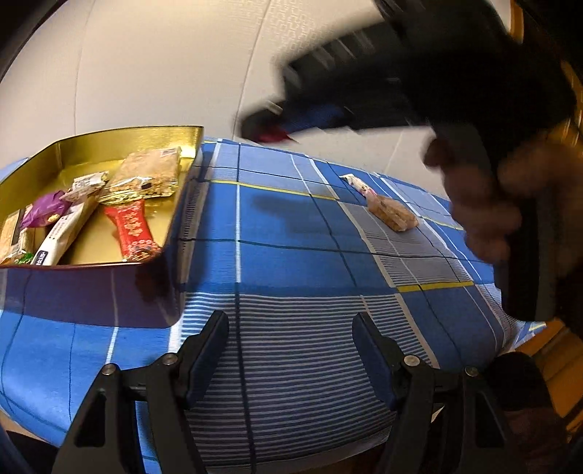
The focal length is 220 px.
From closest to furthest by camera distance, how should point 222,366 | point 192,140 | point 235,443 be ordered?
point 235,443
point 222,366
point 192,140

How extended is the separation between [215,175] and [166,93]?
0.260 meters

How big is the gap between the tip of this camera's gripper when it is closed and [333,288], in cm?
5.7

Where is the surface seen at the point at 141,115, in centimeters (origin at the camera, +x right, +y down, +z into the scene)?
(-30.2, -28.1, 31.6)

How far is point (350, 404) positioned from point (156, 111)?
1.727ft

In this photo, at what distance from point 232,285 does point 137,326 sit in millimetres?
72

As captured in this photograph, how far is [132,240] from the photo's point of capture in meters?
0.125

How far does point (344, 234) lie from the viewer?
238 millimetres

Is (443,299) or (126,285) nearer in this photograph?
(126,285)

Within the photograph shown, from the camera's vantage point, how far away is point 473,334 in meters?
0.174

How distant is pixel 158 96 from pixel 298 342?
0.481 m

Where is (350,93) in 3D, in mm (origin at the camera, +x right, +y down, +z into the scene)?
(21, -56, 63)

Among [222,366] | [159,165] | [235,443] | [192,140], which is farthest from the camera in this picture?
[192,140]

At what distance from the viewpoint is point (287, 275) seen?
0.568 feet

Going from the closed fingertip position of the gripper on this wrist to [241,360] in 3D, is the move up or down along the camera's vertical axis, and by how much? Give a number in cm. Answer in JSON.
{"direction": "down", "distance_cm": 2.6}

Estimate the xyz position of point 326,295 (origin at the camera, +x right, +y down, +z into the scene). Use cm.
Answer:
(2.7, 3.2, 16.8)

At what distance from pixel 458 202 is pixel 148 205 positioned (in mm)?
246

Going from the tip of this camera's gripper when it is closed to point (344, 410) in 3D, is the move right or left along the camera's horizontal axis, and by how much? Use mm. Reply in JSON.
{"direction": "right", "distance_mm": 31}

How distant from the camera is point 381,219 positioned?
29.1 cm

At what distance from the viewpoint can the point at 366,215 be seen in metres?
0.291

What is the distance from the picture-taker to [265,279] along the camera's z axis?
165 mm

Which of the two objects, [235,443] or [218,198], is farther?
[218,198]

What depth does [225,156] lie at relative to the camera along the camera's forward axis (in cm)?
32.2

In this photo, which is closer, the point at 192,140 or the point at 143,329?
the point at 143,329

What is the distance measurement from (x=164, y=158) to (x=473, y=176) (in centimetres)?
26.9

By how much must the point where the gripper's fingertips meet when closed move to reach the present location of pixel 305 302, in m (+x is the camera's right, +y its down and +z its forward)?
(0.011, 0.000, 0.027)

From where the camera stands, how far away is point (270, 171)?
318 mm
